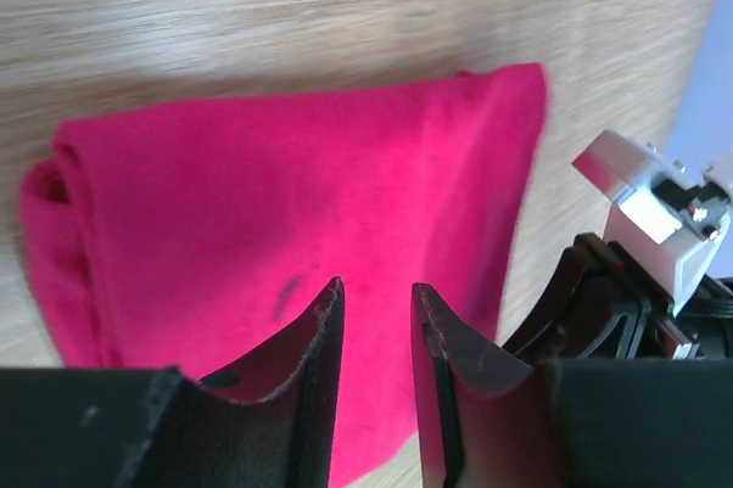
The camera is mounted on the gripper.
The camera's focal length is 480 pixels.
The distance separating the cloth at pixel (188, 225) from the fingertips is 2.3 inches.
